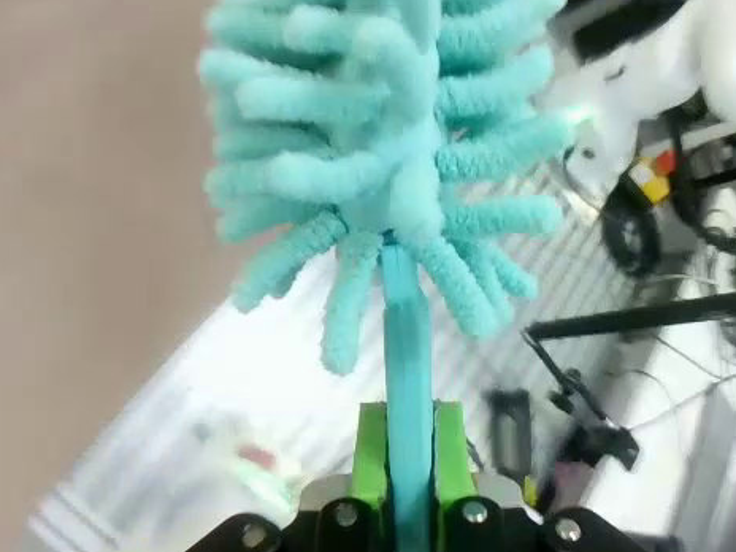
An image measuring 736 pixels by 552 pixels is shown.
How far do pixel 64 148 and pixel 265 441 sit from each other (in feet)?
1.18

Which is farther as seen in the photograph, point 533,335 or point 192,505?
point 533,335

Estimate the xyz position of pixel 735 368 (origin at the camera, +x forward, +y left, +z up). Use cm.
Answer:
(92.9, -69.6, -17.4)

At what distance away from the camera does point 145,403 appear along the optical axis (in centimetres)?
54.9

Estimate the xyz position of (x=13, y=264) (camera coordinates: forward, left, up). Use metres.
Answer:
(0.377, 0.267, 0.011)

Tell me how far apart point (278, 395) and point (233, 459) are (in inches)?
3.39

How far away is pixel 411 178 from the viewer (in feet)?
0.34

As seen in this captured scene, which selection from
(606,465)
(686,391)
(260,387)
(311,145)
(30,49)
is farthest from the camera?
(686,391)

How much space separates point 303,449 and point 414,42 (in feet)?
1.89

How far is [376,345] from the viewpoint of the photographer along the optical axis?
0.68 metres

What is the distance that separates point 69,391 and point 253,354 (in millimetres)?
248

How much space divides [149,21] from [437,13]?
1.459 ft

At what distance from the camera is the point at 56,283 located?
15.44 inches

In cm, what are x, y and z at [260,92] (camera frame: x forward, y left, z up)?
(9.9, 1.9, 3.3)

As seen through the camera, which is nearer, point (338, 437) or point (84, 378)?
point (84, 378)

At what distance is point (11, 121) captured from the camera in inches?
15.10

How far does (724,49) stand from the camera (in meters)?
0.59

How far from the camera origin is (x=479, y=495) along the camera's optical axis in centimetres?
11.3

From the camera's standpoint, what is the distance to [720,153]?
7.803 feet

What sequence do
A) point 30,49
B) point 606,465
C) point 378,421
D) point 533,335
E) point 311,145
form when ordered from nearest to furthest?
point 311,145
point 378,421
point 30,49
point 533,335
point 606,465

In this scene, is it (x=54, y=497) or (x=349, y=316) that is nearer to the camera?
(x=349, y=316)

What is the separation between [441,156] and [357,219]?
21 mm

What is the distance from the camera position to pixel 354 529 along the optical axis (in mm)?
105
